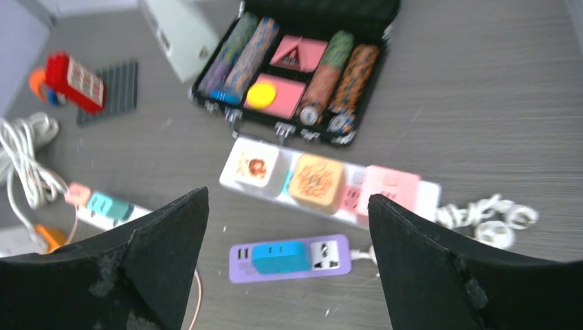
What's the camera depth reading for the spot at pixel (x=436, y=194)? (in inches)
14.8 inches.
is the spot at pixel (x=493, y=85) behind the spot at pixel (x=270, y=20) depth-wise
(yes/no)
No.
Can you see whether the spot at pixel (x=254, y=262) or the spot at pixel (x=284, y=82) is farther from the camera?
The spot at pixel (x=284, y=82).
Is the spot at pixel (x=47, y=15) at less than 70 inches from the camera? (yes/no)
Yes.
